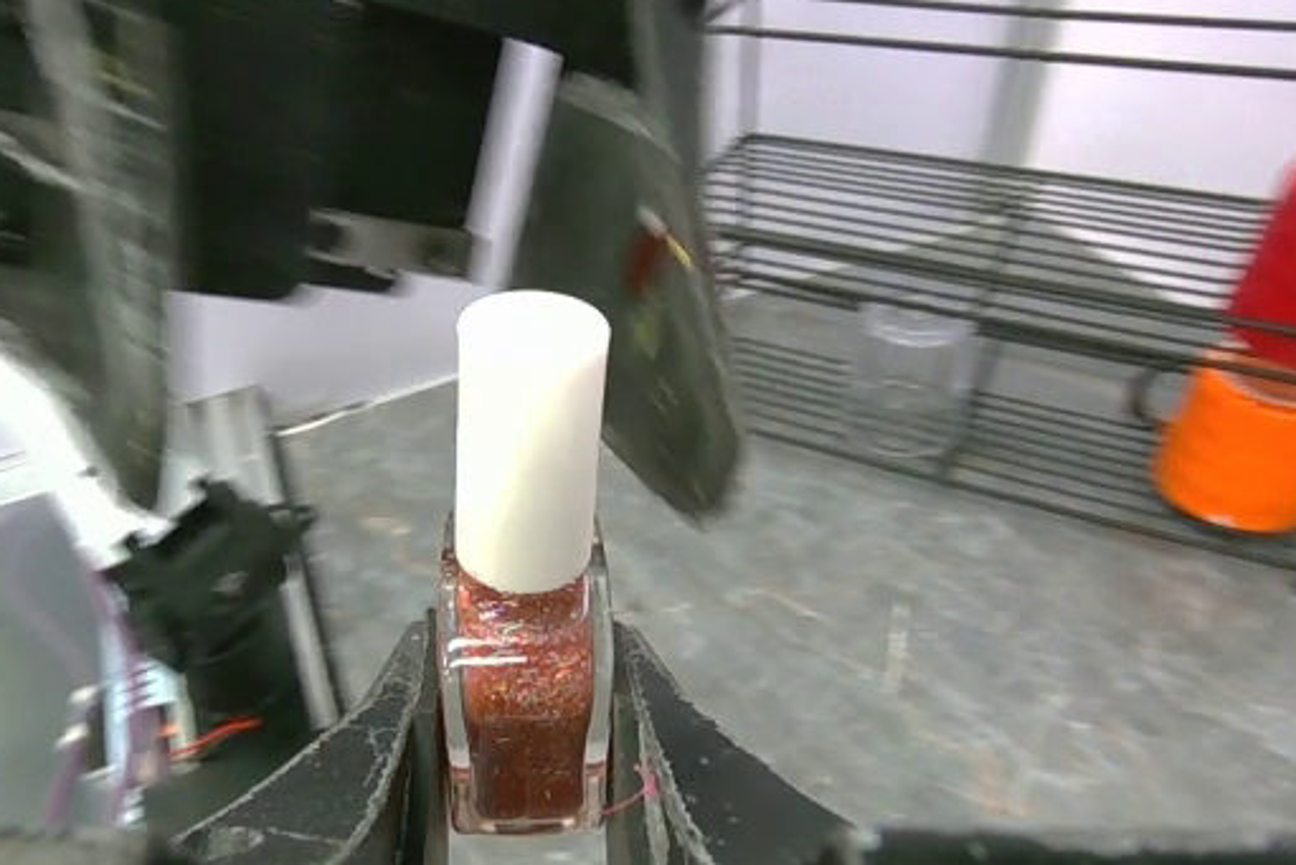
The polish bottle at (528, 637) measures 1.9 centimetres across.
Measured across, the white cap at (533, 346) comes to 1.5 centimetres.
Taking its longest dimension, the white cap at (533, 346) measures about 3.3 centimetres.
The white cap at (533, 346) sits 9.6 centimetres from the camera.
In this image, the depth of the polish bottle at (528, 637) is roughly 11.1 centimetres.
